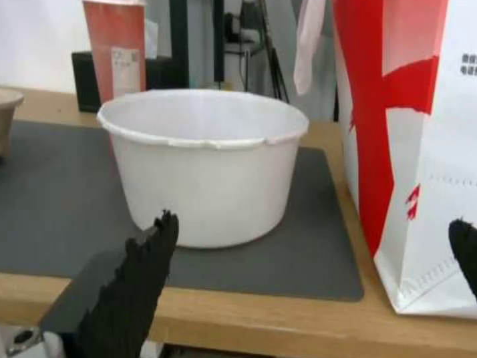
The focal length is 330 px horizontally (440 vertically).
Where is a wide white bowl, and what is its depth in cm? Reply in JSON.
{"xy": [208, 156], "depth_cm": 28.8}
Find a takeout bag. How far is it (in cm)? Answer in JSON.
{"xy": [459, 77], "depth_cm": 23.6}
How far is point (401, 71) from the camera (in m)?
0.255
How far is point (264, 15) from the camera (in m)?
2.584
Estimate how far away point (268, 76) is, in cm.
287.4
